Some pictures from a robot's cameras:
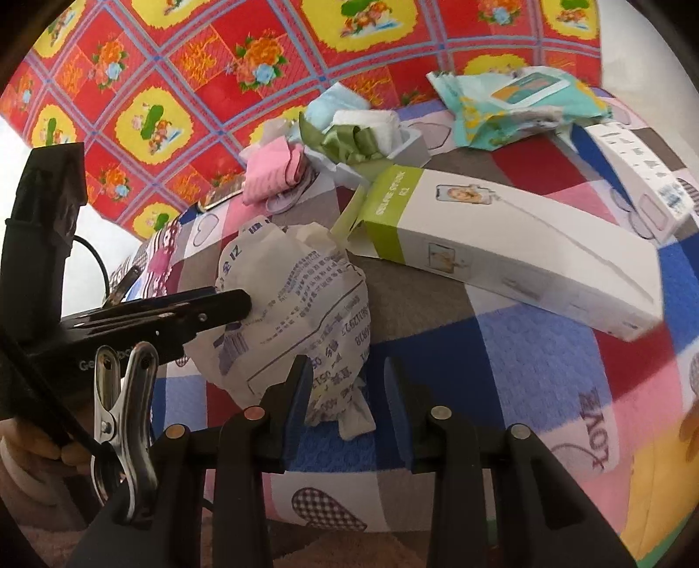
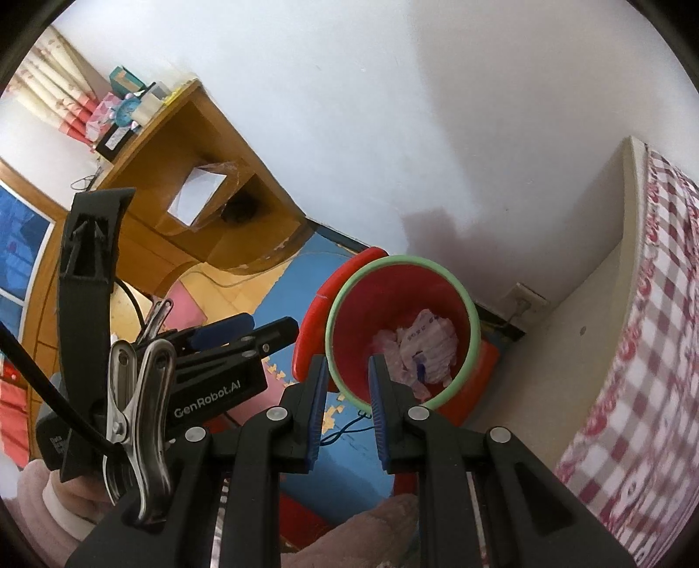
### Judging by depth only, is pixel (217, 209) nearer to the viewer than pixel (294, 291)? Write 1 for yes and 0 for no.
1

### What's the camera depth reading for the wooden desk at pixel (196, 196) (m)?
0.801 meters

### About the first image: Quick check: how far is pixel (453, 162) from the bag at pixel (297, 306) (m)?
0.180 meters

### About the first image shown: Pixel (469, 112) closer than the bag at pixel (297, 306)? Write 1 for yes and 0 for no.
0

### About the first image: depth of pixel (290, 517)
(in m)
0.130 meters

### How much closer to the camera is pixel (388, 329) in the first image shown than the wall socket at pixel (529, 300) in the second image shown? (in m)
0.313 meters

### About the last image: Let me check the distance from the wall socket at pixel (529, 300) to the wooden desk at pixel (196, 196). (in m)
1.041 meters

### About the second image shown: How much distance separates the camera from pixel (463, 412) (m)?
0.514 meters

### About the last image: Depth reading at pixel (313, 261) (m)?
1.088 meters

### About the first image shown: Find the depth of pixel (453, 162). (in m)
0.205 meters

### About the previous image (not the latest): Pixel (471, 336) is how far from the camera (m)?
0.144 meters

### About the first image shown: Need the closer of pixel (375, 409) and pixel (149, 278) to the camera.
pixel (375, 409)

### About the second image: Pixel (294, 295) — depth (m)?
1.063 meters

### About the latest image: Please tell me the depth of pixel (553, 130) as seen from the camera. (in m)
0.171 meters

